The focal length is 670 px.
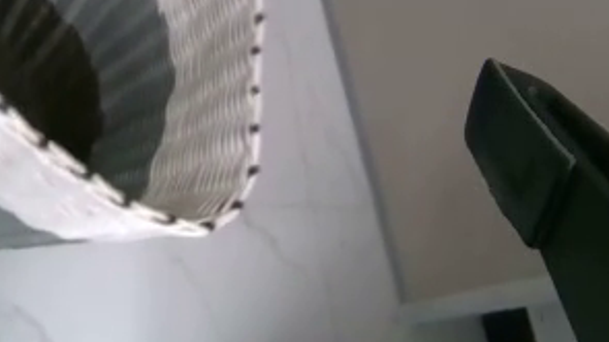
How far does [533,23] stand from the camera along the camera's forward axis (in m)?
1.08

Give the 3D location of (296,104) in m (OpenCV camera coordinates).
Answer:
(-0.020, -0.120, 1.196)

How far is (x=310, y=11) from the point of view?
1282 millimetres

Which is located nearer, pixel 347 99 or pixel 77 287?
pixel 77 287

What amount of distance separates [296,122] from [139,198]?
0.61 metres

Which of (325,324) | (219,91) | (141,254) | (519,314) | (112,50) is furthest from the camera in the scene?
(519,314)

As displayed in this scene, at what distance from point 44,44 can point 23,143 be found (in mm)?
418

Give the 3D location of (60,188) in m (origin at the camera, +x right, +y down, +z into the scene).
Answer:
(-0.165, 0.013, 0.434)

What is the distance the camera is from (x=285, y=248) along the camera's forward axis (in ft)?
3.62

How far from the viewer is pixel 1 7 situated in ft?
2.45

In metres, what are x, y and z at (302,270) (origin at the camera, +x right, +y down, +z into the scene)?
(-0.010, 0.158, 1.113)

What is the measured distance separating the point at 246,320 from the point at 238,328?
0.02 m

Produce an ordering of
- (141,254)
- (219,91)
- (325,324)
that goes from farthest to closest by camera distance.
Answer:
1. (325,324)
2. (141,254)
3. (219,91)

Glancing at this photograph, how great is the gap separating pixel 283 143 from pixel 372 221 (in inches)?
8.76

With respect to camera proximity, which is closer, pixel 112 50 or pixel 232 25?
pixel 232 25

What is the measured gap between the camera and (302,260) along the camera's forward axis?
3.670 ft

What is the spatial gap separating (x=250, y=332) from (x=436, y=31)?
58.8 centimetres

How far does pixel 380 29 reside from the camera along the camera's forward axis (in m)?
1.25

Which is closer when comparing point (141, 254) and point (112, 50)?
point (112, 50)

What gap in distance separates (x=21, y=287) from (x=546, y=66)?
81.3 centimetres

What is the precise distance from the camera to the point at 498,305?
1113 mm

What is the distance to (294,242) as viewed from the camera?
111.7 cm

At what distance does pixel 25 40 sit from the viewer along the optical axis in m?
0.77
